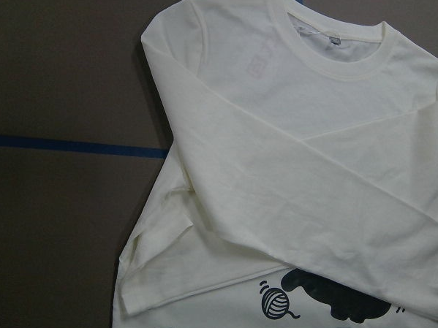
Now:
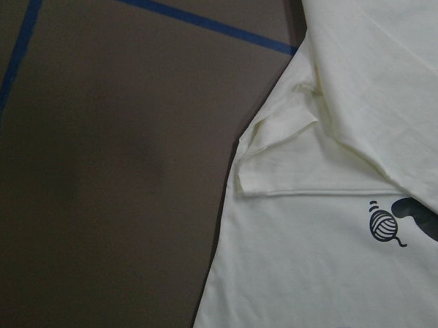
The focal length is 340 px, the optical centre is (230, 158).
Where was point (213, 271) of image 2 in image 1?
out of view
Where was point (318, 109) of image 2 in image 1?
[196, 207]
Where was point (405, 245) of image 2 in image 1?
[298, 316]
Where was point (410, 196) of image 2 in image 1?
[296, 267]
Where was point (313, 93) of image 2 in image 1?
[189, 191]
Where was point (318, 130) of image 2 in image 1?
[199, 226]
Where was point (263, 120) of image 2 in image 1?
[140, 235]
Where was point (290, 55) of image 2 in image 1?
[162, 159]
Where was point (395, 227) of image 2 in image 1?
[286, 302]
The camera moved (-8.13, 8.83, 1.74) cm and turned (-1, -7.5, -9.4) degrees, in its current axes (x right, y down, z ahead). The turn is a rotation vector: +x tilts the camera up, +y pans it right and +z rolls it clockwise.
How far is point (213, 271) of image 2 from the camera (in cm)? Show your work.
In image 1: out of view, so can't triangulate
Estimated depth ≈ 28.7 cm
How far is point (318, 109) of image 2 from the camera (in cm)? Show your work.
In image 1: (196, 207)
Lens distortion: small
Without the rotation = (196, 207) rotated by (1, 7.5, 9.4) degrees = (233, 198)
Parallax in y = 198 - 109 = 89 px
Pixels from centre = 198 - 158 = 40 px
Depth = (focal length * move down - pixels from centre * move ahead) / parallax = (340 * 8.83 - 40 * 1.74) / 89 = (3002.2 - 69.6) / 89 = 2932.6 / 89 = 33.0 cm
